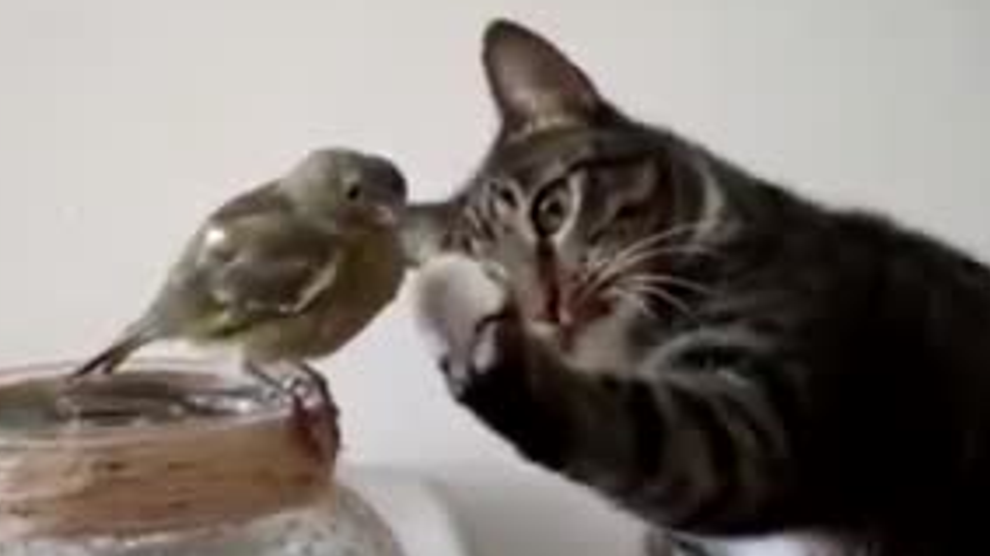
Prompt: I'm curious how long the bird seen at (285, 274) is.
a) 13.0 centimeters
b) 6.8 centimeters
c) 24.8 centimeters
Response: a) 13.0 centimeters

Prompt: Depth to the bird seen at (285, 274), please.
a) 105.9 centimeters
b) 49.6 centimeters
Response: a) 105.9 centimeters

